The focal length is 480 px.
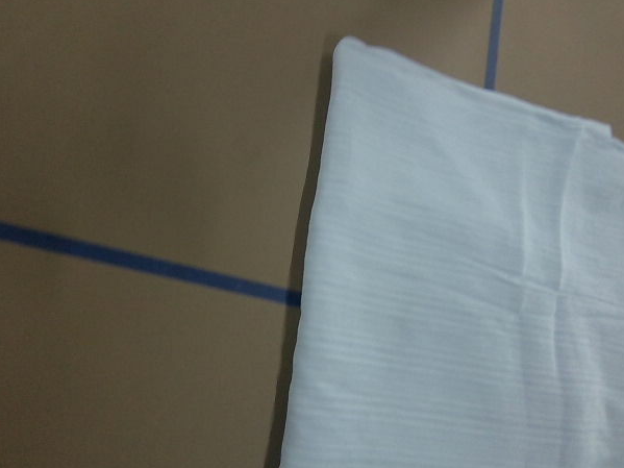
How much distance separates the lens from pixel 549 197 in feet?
1.289

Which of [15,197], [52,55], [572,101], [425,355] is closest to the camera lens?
[15,197]

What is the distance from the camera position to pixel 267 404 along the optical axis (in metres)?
0.285

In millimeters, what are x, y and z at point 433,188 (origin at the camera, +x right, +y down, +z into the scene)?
(89, -34, 355)

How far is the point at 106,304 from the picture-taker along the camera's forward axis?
0.871ft

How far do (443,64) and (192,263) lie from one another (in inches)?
9.77

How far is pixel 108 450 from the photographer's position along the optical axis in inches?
9.96

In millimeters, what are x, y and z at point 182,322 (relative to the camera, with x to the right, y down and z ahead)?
(-74, 51, 277)

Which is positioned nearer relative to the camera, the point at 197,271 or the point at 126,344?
the point at 126,344

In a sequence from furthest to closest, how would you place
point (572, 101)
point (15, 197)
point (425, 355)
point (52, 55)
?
point (572, 101) → point (425, 355) → point (52, 55) → point (15, 197)

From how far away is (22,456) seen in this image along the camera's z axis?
0.240m

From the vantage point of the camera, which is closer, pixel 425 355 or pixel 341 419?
pixel 341 419

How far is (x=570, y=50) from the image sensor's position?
43.5cm

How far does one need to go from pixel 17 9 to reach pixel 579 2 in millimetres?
465

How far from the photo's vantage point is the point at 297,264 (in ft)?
1.015

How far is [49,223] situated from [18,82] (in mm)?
83

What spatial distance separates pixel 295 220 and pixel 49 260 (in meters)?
0.142

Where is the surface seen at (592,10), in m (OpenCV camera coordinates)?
(0.266, -0.212, 0.456)

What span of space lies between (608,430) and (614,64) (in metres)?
0.327

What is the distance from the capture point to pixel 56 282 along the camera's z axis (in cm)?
26.0

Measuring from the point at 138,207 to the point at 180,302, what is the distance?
0.198 feet

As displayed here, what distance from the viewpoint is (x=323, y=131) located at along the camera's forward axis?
33.3cm
